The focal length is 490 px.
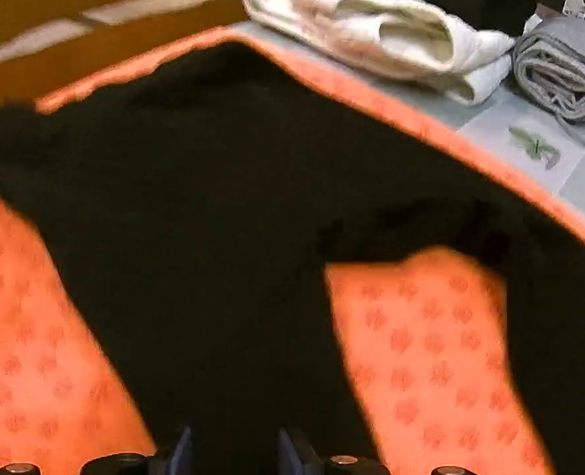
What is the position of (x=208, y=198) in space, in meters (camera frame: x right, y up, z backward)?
(-0.051, 0.024, -0.299)

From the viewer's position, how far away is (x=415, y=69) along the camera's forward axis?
41.9cm

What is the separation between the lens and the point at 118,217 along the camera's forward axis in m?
0.285

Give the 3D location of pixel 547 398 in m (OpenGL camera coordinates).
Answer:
(0.133, -0.076, -0.218)

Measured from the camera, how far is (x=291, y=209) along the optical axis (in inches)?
11.65

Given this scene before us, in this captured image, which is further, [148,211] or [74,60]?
[74,60]

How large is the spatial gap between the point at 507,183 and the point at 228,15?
0.457 meters

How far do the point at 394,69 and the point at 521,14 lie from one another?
171 mm

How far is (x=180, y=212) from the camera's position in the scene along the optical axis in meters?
0.290

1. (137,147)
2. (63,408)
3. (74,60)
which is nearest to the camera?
(63,408)

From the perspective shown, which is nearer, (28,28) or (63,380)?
(63,380)

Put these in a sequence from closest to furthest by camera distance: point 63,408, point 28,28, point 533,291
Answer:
point 63,408 < point 533,291 < point 28,28

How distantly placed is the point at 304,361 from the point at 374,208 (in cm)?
11.5

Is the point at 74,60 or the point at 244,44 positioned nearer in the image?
the point at 244,44

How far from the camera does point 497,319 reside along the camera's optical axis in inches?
10.28

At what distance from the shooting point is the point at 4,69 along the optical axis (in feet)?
1.616

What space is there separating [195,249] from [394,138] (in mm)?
183

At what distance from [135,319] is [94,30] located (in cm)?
48.6

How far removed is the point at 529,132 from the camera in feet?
1.378

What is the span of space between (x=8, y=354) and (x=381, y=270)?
0.703ft

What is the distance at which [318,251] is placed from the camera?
10.77 inches

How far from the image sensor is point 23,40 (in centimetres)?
50.2

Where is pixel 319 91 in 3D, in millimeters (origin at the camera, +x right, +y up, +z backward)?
(25, 126, -409)
